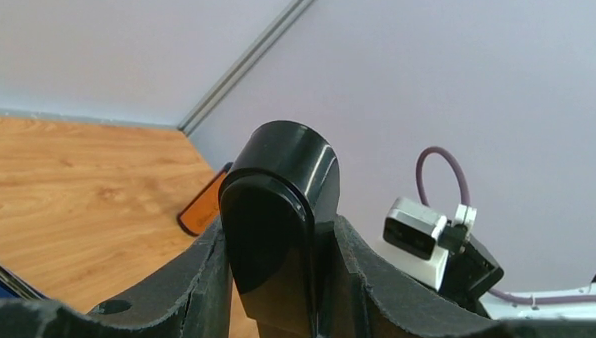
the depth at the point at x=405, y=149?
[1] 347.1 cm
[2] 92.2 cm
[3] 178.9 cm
2
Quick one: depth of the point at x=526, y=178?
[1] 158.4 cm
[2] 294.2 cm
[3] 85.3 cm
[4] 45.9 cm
3
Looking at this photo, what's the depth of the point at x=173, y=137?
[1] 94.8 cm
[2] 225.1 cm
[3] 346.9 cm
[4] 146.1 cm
1
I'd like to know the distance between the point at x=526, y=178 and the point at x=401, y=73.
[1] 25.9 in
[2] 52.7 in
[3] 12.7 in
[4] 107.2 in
3
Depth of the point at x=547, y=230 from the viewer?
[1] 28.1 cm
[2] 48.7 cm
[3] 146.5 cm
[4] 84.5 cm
4
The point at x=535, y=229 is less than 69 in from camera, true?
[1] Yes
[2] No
1
